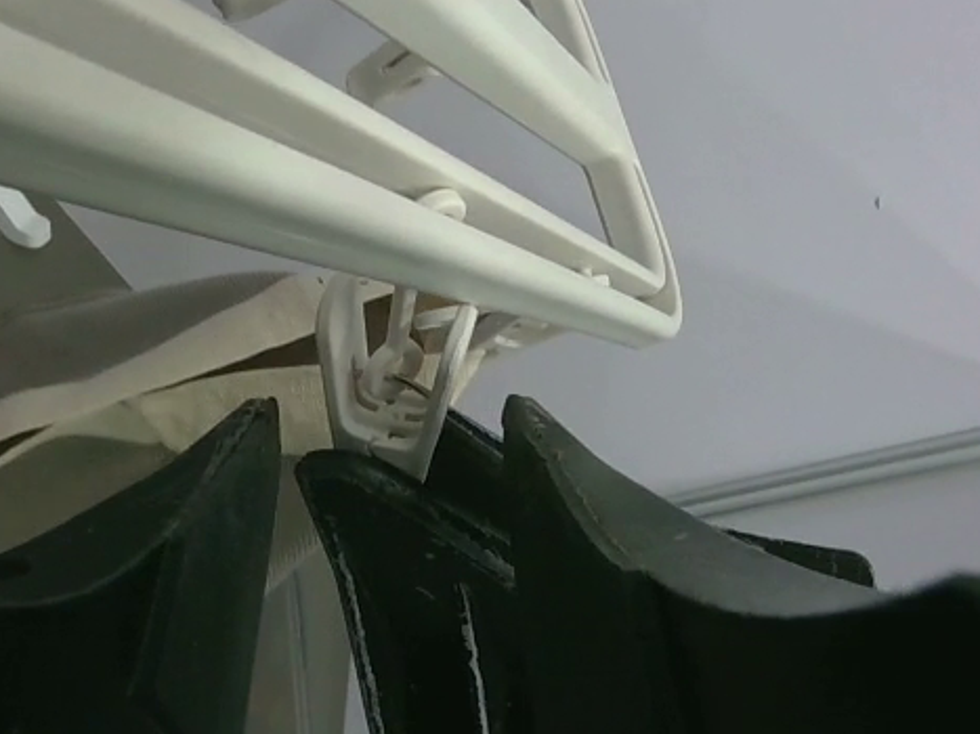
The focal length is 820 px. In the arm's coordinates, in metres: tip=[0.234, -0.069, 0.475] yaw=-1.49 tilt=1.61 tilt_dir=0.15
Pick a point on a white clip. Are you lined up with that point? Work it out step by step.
White clip: at (385, 416)
Spot straight below the gripper: (389, 417)
Gap right in the picture ≈ -0.005 m
Gap up in the picture ≈ -0.004 m
Picture right, in the arm's axes = (cos(yaw), sin(yaw)) = (cos(-1.49), sin(-1.49)) = (0.081, -0.997)
Picture up, in the arm's axes = (-sin(yaw), cos(yaw)) = (0.997, 0.081)
Move = gap right × picture right + gap up × picture up = -0.005 × (0.081, -0.997) + (-0.004) × (0.997, 0.081) = (-0.004, 0.005) m
New position = tip + move = (0.234, -0.069) + (-0.004, 0.005) = (0.230, -0.064) m
Length of the move = √((-0.004)² + 0.005²) = 0.006 m
Lined up (within 0.02 m)? 0.006 < 0.02, so yes
